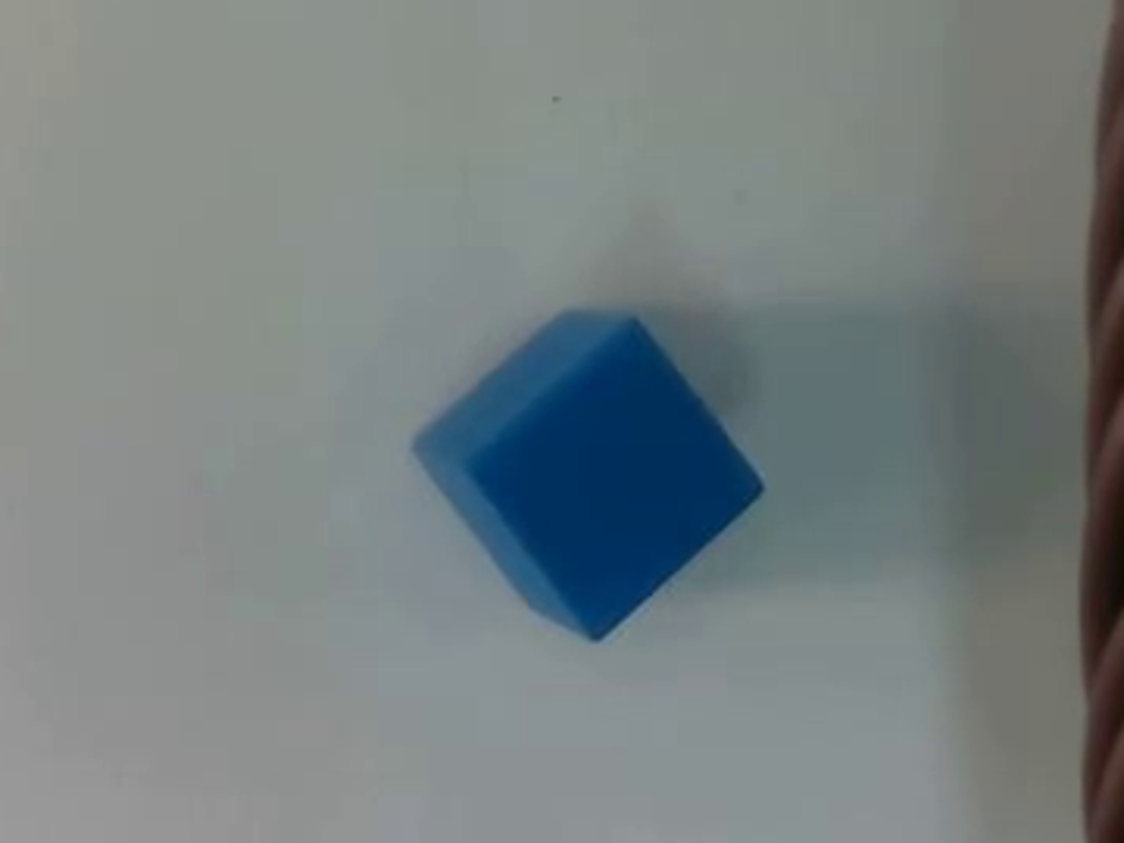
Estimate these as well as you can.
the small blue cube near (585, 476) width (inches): 1.4
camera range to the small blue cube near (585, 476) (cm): 24.4
